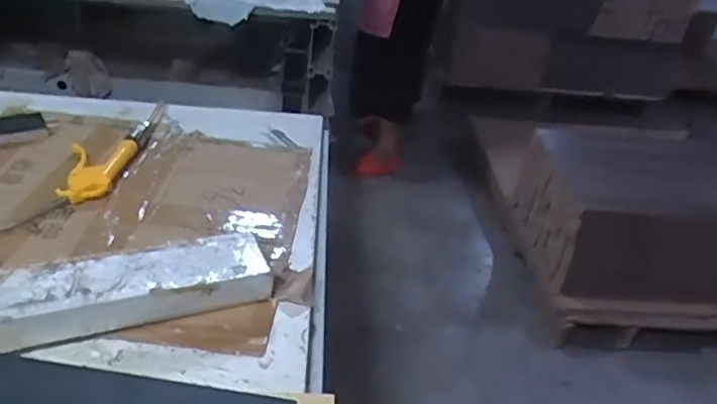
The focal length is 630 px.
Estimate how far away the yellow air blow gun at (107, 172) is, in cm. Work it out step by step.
Edge pixels: (144, 121), (84, 202)
Real size: about 13.2 cm
Size in pixels = sqrt((144 - 84)^2 + (202 - 121)^2) = 101 px
Depth = focal length * real size / size in pixels = 630 * 13.2 / 101 = 82.3 cm
